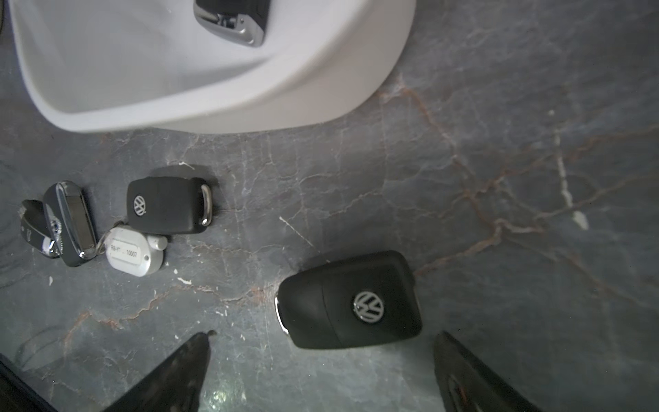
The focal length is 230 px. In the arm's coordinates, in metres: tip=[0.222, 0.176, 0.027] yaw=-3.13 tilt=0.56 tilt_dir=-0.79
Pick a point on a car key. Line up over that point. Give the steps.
Car key: pixel (351, 303)
Going straight down, the gripper lands at: (329, 328)
Error right in the picture ≈ 0.010 m
Error up in the picture ≈ 0.012 m
Picture right, in the arm's axes = (cos(yaw), sin(yaw)) = (cos(-3.13), sin(-3.13)) = (-1.000, -0.012)
Picture up, in the arm's axes = (-sin(yaw), cos(yaw)) = (0.012, -1.000)
Move = error right × picture right + error up × picture up = 0.010 × (-1.000, -0.012) + 0.012 × (0.012, -1.000) = (-0.010, -0.012) m
Goal = tip + move = (0.222, 0.176) + (-0.010, -0.012) = (0.212, 0.164) m
Length of the move = √((-0.010)² + (-0.012)²) = 0.016 m
Already lined up (within 0.02 m)? 0.016 < 0.02, so yes
